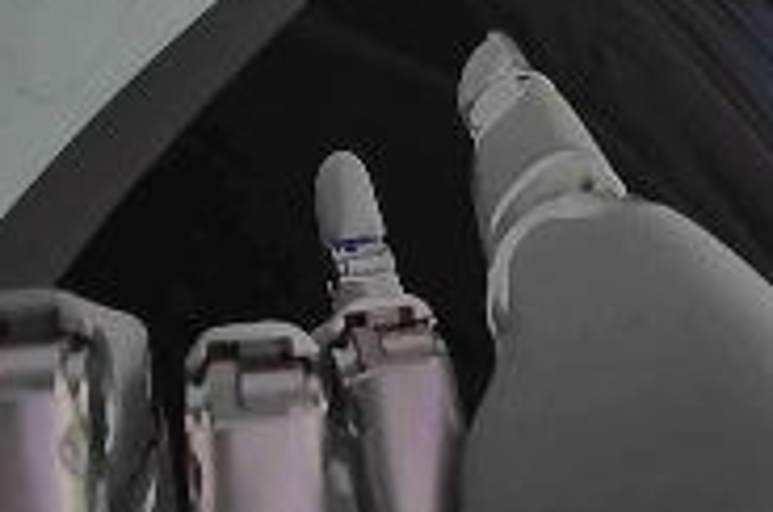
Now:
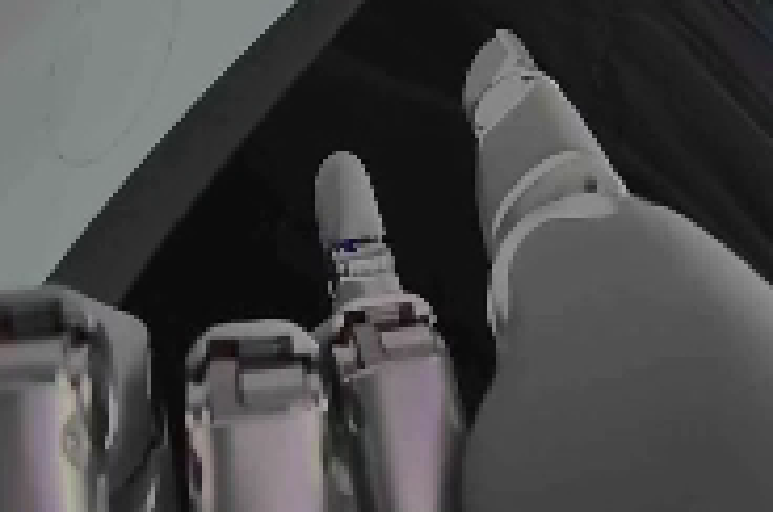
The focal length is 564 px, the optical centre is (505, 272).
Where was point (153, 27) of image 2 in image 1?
out of view
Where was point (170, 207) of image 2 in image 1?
[135, 158]
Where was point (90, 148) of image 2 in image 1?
[50, 85]
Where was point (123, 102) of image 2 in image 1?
[85, 43]
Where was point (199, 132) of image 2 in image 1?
[166, 84]
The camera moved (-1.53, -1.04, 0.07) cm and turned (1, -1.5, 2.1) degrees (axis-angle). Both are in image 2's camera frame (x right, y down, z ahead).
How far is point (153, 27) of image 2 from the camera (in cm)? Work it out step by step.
In image 1: out of view, so can't triangulate
Depth by eye ≈ 16.7 cm
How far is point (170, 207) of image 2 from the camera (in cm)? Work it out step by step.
In image 1: (135, 158)
Lens distortion: too large to triangulate
Depth by eye ≈ 27.2 cm
